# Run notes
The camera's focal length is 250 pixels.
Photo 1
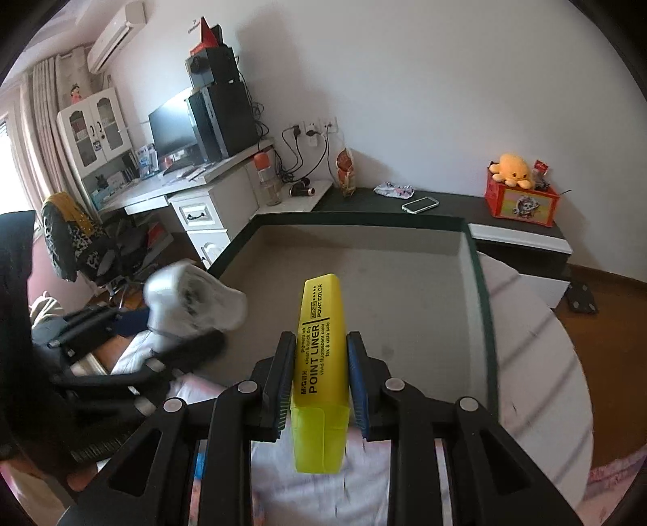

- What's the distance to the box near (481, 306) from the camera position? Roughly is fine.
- I'd say 17 centimeters.
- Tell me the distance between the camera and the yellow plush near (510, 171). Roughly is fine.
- It's 70 centimeters away.
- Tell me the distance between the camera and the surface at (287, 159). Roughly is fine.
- 123 centimeters.
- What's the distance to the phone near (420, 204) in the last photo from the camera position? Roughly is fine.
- The depth is 99 centimeters.
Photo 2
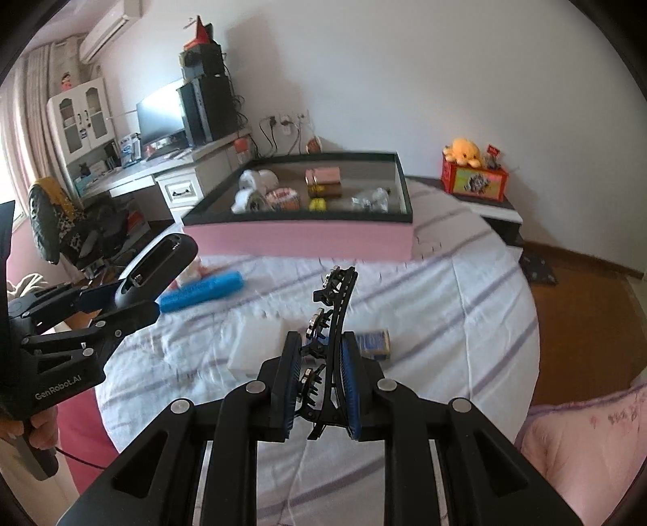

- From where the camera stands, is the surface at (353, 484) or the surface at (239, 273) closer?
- Going with the surface at (353, 484).
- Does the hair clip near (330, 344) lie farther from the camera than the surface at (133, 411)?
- no
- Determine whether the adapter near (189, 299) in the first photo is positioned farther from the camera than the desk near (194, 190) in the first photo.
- no
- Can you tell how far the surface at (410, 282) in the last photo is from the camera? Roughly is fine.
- 23 centimeters from the camera.
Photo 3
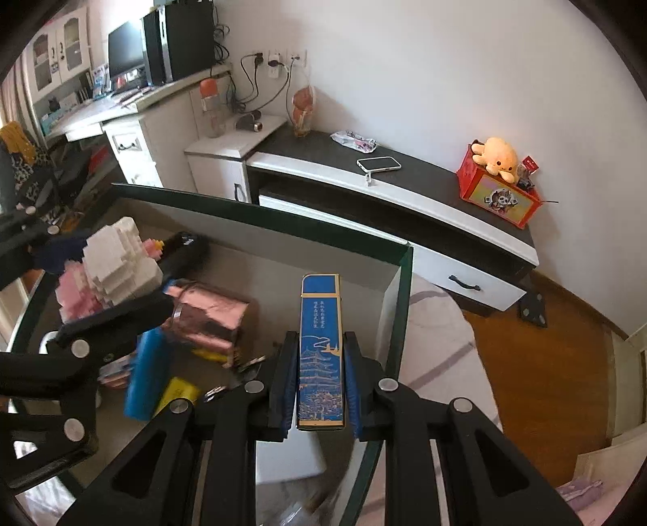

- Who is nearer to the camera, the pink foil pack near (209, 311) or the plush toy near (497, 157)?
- The pink foil pack is nearer the lens.
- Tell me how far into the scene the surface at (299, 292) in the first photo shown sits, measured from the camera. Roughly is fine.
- I'd estimate 28 centimeters.
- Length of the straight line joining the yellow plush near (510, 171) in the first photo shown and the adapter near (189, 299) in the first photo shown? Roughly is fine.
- Somewhere around 110 centimeters.
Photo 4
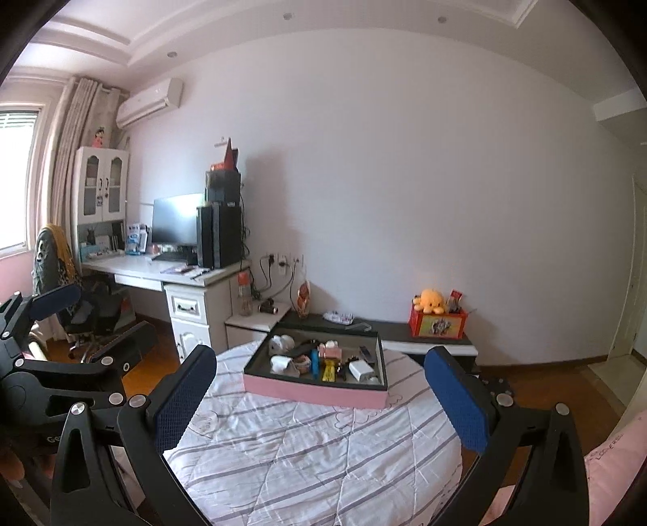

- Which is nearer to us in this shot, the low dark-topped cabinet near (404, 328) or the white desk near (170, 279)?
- I'd say the white desk.
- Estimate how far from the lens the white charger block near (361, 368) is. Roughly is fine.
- The camera is 52 centimeters from the white charger block near (361, 368).
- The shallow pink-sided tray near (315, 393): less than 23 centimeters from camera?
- no
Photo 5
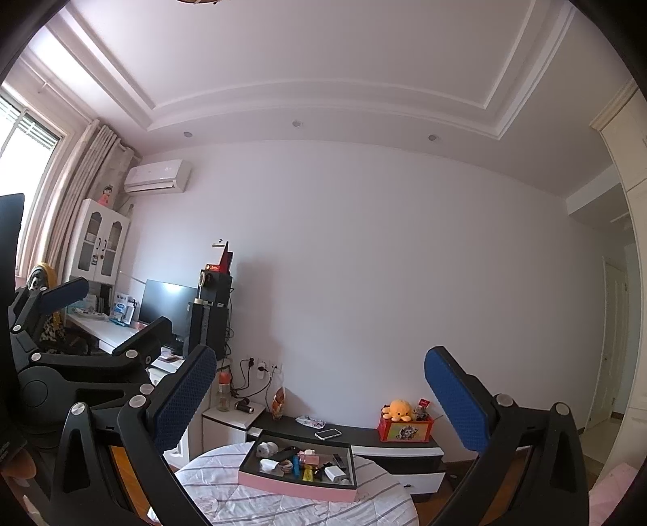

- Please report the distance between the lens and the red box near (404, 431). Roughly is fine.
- Somewhere near 126 centimeters.
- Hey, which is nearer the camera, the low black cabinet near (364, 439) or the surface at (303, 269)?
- The low black cabinet near (364, 439).
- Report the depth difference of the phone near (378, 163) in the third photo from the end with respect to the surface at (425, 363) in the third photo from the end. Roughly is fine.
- Around 68 centimeters deeper.
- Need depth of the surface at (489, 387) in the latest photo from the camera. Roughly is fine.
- Close to 143 centimeters.
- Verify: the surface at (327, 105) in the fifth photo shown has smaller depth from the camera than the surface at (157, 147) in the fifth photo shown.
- yes
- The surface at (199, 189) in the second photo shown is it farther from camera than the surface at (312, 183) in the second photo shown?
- yes
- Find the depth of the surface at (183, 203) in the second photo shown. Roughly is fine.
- Maybe 107 centimeters.
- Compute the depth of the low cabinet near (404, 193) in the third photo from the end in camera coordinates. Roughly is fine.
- Somewhere near 76 centimeters.
